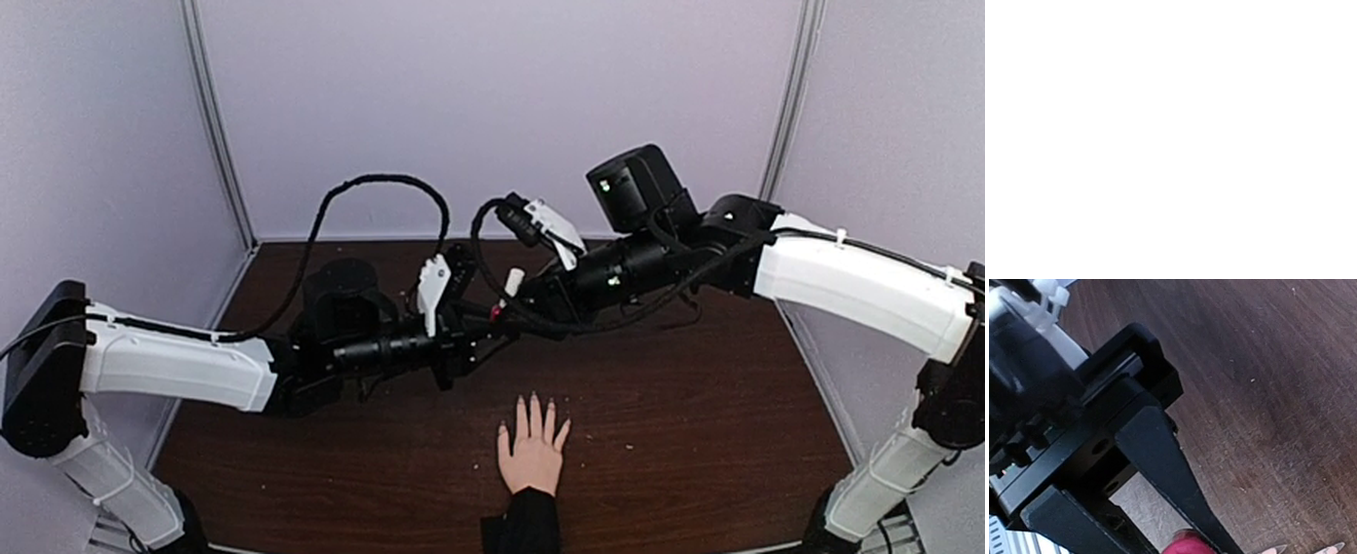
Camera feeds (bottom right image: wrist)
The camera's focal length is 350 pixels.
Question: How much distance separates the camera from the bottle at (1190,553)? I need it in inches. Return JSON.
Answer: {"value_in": 4.2}

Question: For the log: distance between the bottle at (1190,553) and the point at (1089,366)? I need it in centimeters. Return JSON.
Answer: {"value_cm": 7.8}

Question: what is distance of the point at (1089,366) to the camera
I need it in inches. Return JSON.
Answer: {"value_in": 5.2}

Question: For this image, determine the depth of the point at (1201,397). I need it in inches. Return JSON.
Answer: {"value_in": 16.3}

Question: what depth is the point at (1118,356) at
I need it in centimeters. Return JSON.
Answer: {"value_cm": 13.7}

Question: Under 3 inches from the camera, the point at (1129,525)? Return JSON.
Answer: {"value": false}

